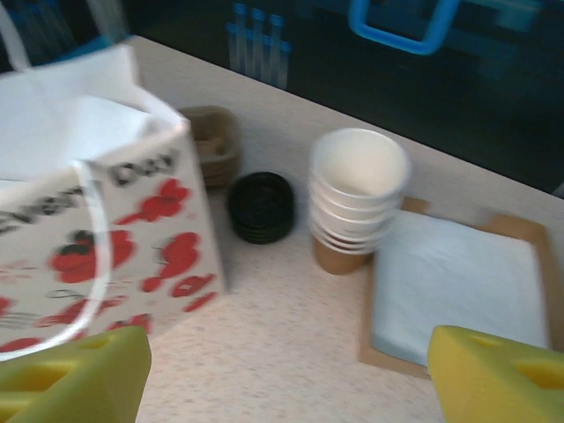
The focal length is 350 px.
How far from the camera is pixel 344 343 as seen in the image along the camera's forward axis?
39.6cm

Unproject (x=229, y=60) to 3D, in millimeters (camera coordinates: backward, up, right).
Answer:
(-684, 308, -107)

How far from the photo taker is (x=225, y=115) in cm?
47.8

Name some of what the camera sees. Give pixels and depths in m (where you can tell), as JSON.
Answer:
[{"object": "bag", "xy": [97, 203]}, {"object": "brown tray", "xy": [458, 291], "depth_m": 0.408}]

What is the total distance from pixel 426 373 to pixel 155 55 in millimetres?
744

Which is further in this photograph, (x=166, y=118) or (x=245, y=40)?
(x=245, y=40)

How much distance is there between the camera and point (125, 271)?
274mm

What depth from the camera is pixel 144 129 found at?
230mm

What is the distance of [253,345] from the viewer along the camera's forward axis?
0.39 metres

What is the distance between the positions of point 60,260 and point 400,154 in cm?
28.6

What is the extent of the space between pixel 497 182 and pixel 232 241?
0.43 meters

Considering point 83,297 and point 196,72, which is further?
point 196,72

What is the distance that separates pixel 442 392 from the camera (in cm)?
8.7

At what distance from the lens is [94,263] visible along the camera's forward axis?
24.7cm

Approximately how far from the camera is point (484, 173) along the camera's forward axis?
561 mm

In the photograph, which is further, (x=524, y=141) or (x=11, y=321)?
(x=524, y=141)

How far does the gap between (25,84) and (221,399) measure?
0.33 m

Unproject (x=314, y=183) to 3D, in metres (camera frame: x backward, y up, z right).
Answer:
(-0.325, 0.029, 0.029)
